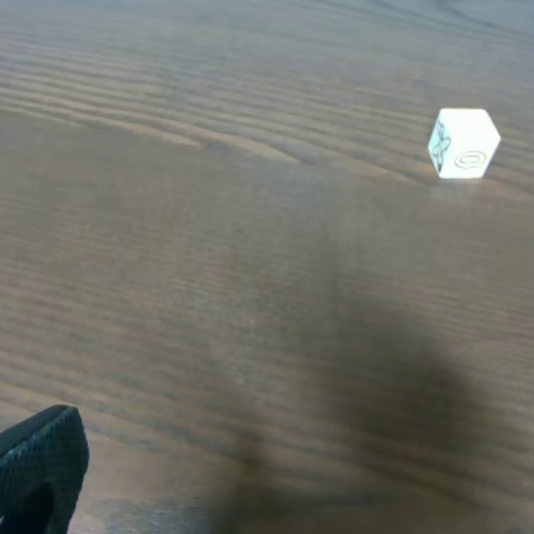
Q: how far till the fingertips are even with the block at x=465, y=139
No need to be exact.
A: 22 centimetres
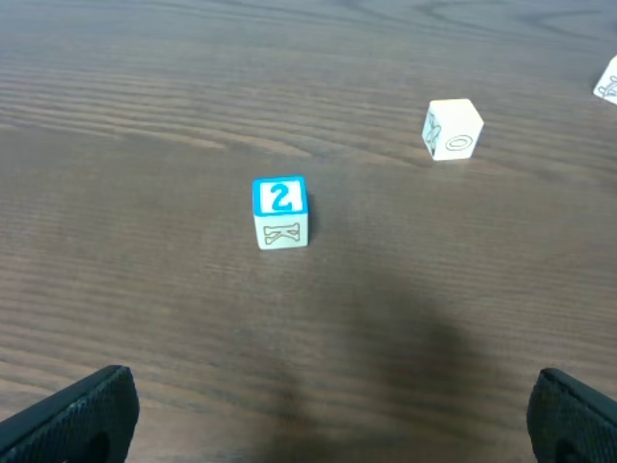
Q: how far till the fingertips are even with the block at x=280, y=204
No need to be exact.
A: 15 centimetres
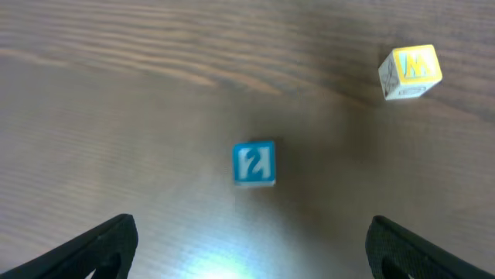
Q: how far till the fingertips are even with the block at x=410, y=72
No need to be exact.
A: 12 centimetres
